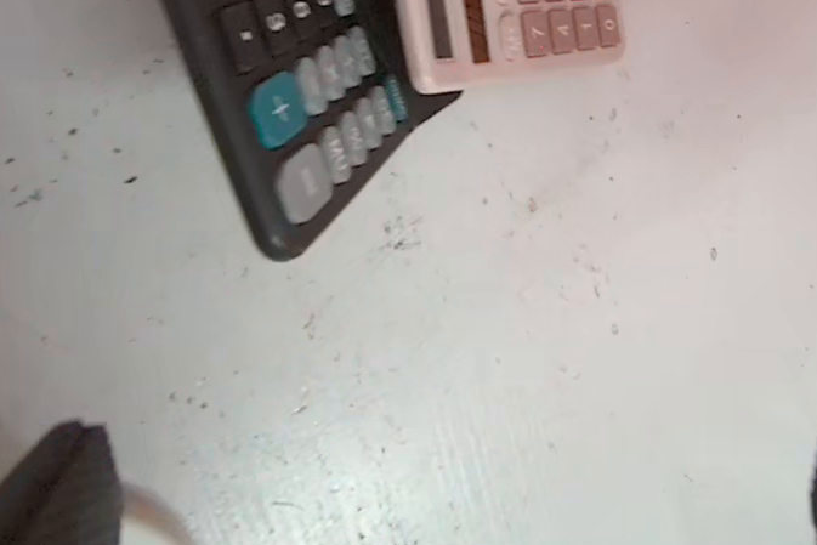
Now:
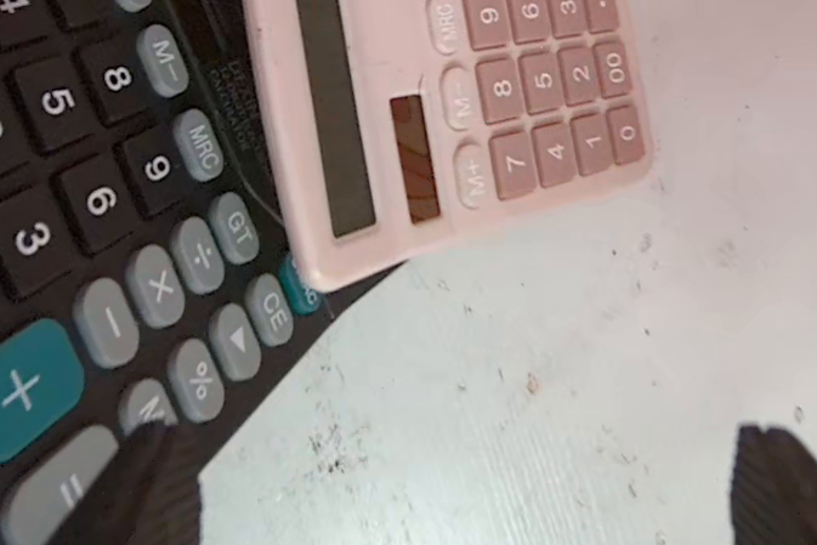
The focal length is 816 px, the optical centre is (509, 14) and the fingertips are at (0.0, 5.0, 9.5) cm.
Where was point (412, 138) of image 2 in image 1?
[473, 5]
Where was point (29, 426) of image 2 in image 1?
[285, 131]
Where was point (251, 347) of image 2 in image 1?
[376, 129]
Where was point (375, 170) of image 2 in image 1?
[452, 22]
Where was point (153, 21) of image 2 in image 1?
out of view
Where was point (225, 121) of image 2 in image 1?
out of view
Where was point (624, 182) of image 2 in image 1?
[604, 61]
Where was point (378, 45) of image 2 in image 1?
out of view
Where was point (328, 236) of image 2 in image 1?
[432, 56]
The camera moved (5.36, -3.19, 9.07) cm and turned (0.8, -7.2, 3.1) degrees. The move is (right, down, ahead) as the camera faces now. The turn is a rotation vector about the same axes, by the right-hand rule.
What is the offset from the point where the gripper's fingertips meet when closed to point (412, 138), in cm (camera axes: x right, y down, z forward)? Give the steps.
Match in image 1: (473, 5)
Lens distortion: small
Corrected for the turn = (473, 5) rotated by (-0.8, 7.2, -3.1) degrees = (576, 16)
Shift in x = 576 − 412 = 164 px
Pixels from centre = 576 − 509 = 67 px
Depth = (focal length × move right − pixels from centre × move ahead) / shift = (816 × 5.36 − 67 × 9.07) / 164 = (4373.76 − 607.69) / 164 = 3766.07 / 164 = 23.0 cm
Right of the camera ≈ -2.7 cm
Down from the camera ≈ 3.2 cm
From the fingertips = (right, down, depth) − fingertips = (-2.7, 3.2, 23.0) − (0.0, 5.0, 9.5) = (-2.7, -1.8, 13.5) cm
Would closing now pinch that exact spot? no
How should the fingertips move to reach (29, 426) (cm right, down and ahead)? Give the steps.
Match in image 1: (285, 131)
Lens distortion: small
Corrected for the turn = (285, 131) rotated by (-0.8, 7.2, -3.1) degrees = (398, 148)
Shift in x = 398 − 29 = 369 px
Pixels from centre = 398 − 509 = -111 px
Depth = (focal length × move right − pixels from centre × move ahead) / shift = (816 × 5.36 − (-111) × 9.07) / 369 = (4373.76 − (-1006.77)) / 369 = 5380.53 / 369 = 14.6 cm
Right of the camera ≈ -8.6 cm
Down from the camera ≈ 6.9 cm
From the fingertips = (right, down, depth) − fingertips = (-8.6, 6.9, 14.6) − (0.0, 5.0, 9.5) = (-8.6, 1.9, 5.1) cm
Would closing now pinch that exact spot? no
